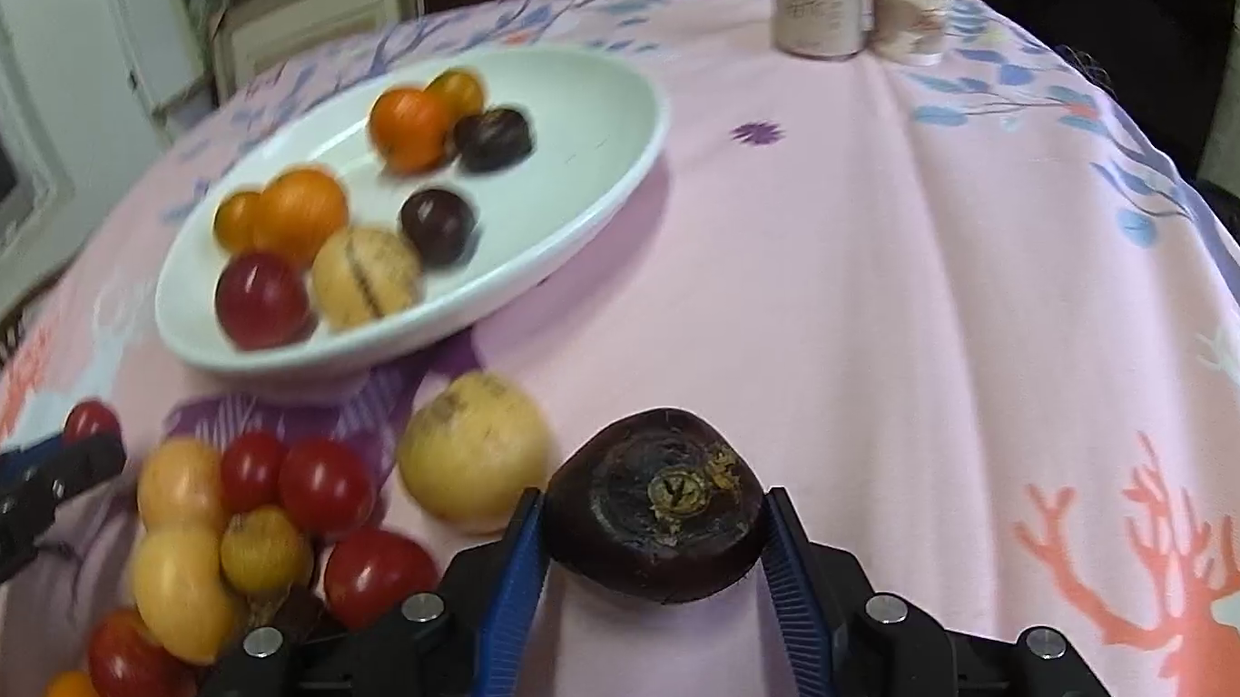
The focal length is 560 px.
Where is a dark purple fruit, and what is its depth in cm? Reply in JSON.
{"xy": [651, 509], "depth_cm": 10.7}
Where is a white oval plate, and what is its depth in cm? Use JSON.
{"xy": [600, 120], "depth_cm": 25.4}
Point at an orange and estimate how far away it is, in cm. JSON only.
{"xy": [302, 206], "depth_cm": 19.2}
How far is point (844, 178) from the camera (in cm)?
23.3
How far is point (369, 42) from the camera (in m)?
0.46
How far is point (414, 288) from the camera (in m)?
0.18
